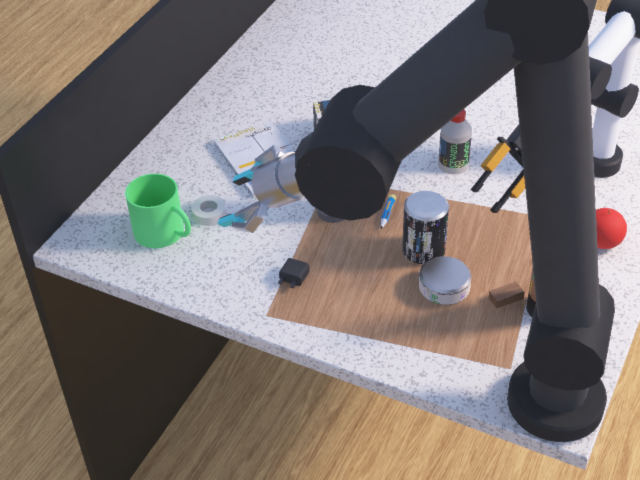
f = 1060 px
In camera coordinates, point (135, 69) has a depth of one hundred ninety-eight centimetres.
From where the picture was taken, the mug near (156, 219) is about one hundred eighty-one centimetres away.
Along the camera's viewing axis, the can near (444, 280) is one hundred seventy-three centimetres out.
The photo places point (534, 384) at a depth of one hundred fifty-four centimetres.
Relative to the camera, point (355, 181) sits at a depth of one hundred nineteen centimetres.
